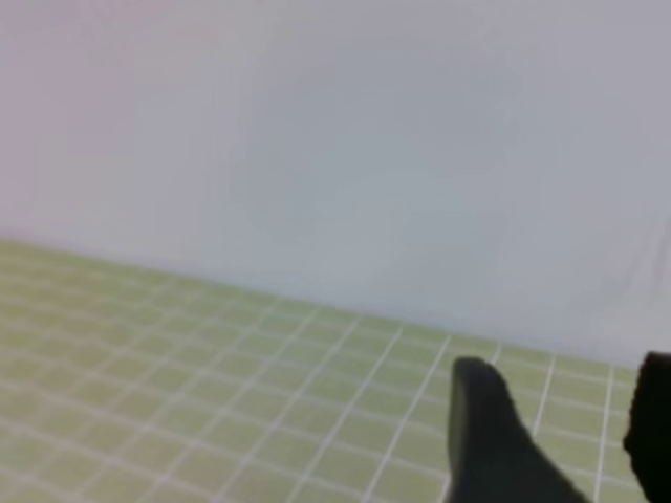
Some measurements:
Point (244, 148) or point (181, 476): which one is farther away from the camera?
Point (244, 148)
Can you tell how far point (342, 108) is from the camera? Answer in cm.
58.6 cm
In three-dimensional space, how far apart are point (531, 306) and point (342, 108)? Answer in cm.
25.1 cm
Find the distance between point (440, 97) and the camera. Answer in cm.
54.0 cm
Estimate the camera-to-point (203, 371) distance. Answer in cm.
58.2 cm
